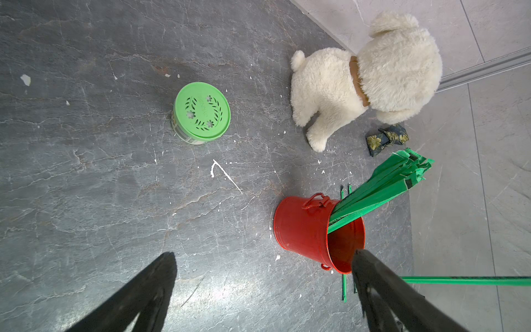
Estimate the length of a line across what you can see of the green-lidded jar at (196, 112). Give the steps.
Actual size ≈ 6.6 cm
Endpoints: (174, 108), (230, 119)
Size in pixels = √((230 − 174)² + (119 − 108)²) = 57 px
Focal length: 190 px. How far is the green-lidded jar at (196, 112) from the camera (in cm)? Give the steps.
Depth = focal length × actual size ÷ size in pixels = 190 × 6.6 ÷ 57 = 22.0 cm
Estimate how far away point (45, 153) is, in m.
0.182
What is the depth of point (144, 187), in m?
0.226
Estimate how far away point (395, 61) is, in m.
0.261
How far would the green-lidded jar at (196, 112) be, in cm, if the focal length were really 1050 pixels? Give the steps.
Depth = focal length × actual size ÷ size in pixels = 1050 × 6.6 ÷ 57 = 121.6 cm
